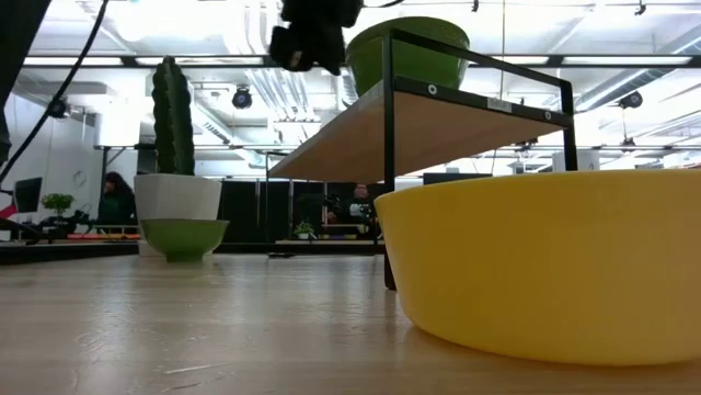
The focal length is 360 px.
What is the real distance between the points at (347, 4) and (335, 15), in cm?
6.8
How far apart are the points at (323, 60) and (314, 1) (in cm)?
6.3
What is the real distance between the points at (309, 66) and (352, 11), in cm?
9.4
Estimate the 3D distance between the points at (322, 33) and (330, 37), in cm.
1.0
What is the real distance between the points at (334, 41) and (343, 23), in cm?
10.2
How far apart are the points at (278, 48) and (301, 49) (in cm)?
4.8
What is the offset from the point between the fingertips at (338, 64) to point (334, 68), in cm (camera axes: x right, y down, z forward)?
-0.5, 0.4, 0.4
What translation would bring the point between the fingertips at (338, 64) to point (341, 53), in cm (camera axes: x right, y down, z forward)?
0.3, -0.9, -1.0
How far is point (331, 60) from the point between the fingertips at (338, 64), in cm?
1.4
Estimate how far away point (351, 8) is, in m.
0.47
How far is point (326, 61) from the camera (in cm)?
42.4
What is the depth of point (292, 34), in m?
0.43
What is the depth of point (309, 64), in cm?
51.6
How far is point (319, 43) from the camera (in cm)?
43.9
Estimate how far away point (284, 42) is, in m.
0.48
